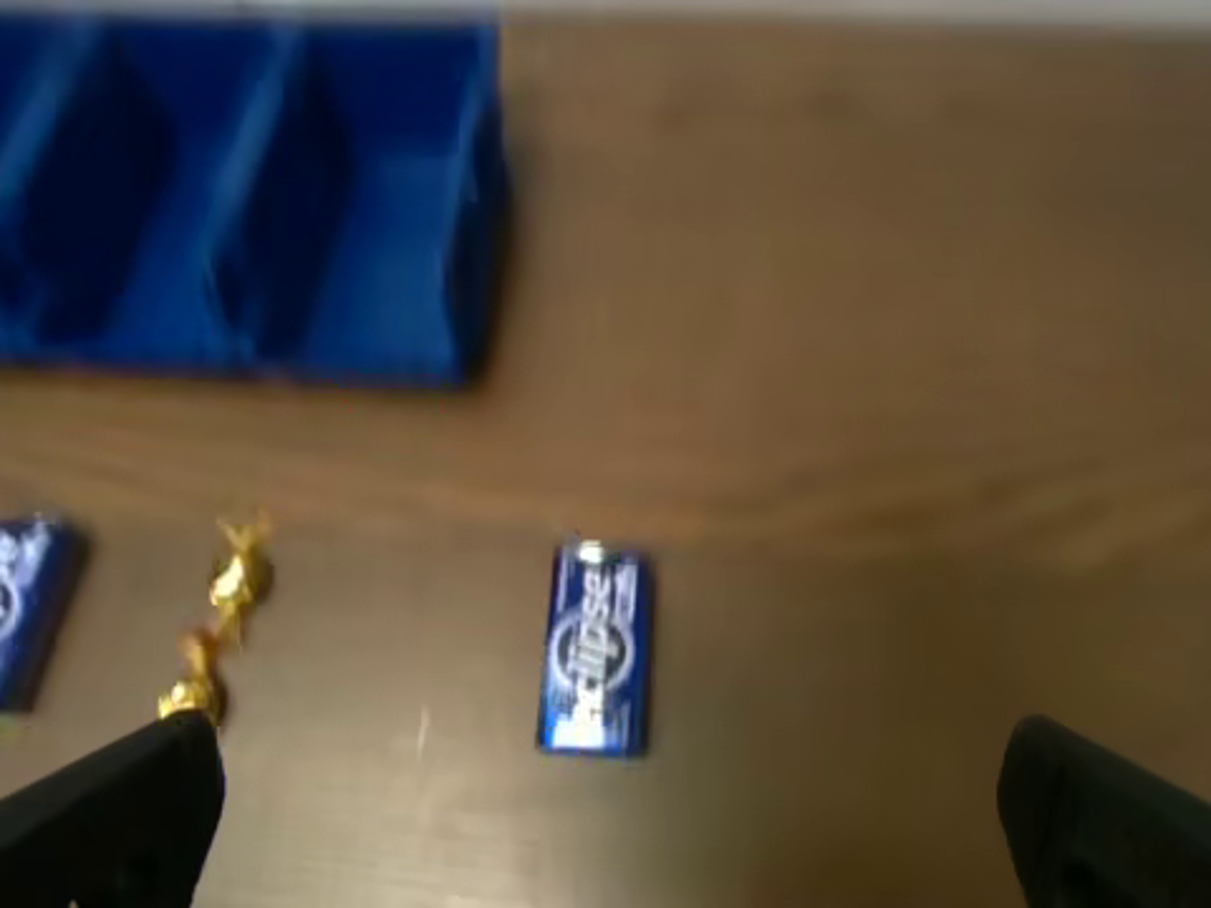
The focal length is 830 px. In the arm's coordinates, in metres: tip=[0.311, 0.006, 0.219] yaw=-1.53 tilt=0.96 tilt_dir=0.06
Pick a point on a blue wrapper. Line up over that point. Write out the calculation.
Blue wrapper: pixel (596, 672)
Spot straight below the gripper: (627, 825)
Offset right in the picture ≈ -0.012 m
Offset up in the picture ≈ 0.051 m
Picture right, in the arm's axes = (cos(yaw), sin(yaw)) = (cos(-1.53), sin(-1.53)) = (0.041, -0.999)
Picture up, in the arm's axes = (-sin(yaw), cos(yaw)) = (0.999, 0.041)
Move = offset right × picture right + offset up × picture up = -0.012 × (0.041, -0.999) + 0.051 × (0.999, 0.041) = (0.050, 0.014) m
New position = tip + move = (0.311, 0.006) + (0.050, 0.014) = (0.361, 0.020) m
Distance to move = √(0.050² + 0.014²) = 0.052 m
Lined up already (within 0.02 m)? 0.052 ≥ 0.02, so no
